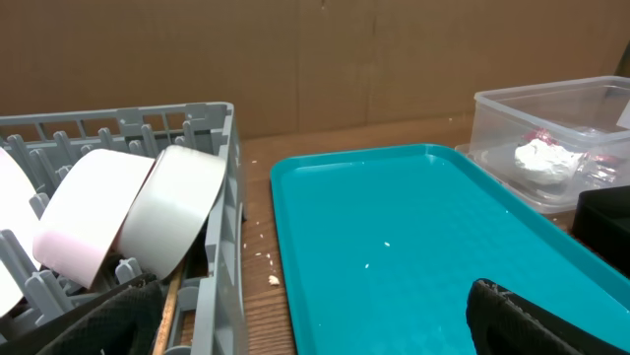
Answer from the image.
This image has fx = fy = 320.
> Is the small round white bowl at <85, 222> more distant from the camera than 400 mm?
No
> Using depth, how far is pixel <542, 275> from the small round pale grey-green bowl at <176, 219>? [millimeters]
339
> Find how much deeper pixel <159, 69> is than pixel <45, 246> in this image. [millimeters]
294
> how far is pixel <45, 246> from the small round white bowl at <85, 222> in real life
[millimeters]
31
